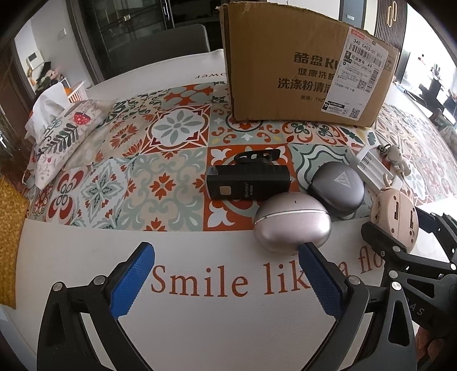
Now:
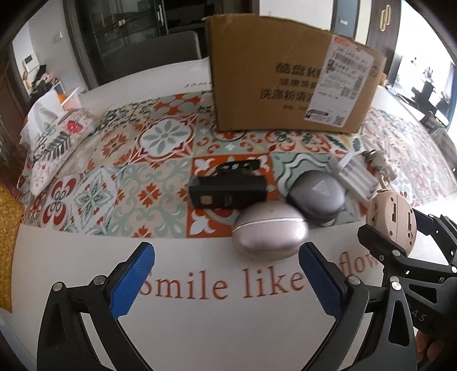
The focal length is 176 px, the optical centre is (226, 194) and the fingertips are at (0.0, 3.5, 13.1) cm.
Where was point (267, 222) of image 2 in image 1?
[289, 214]
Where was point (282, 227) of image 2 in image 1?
[304, 219]
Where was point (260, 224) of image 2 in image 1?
[282, 216]
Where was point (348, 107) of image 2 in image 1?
[364, 100]
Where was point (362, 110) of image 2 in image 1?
[376, 104]
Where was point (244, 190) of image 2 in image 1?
[265, 180]
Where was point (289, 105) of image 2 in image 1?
[307, 96]
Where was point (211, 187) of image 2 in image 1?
[230, 177]
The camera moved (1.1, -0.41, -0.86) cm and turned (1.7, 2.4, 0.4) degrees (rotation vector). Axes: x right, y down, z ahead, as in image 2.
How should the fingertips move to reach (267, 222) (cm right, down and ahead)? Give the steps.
In image 1: (289, 214)
Lens distortion: too large to triangulate
Depth ≈ 13.1 cm
Right of the camera = (x − centre x) × depth ÷ focal length = (267 − 226) × 13.1 ÷ 176 = 3.1 cm
Down from the camera = (y − centre y) × depth ÷ focal length = (222 − 194) × 13.1 ÷ 176 = 2.1 cm
Offset = (right, down, depth) − fingertips = (3.1, 2.1, 13.1) − (0.0, 3.5, 13.1) = (3.1, -1.4, 0.0) cm
Between the fingers? maybe
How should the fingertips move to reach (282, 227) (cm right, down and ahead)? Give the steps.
In image 1: (304, 219)
Lens distortion: too large to triangulate
Depth ≈ 12.9 cm
Right of the camera ≈ 4.3 cm
Down from the camera ≈ 2.5 cm
Offset = (right, down, depth) − fingertips = (4.3, 2.5, 12.9) − (0.0, 3.5, 13.1) = (4.3, -1.0, -0.2) cm
Between the fingers? maybe
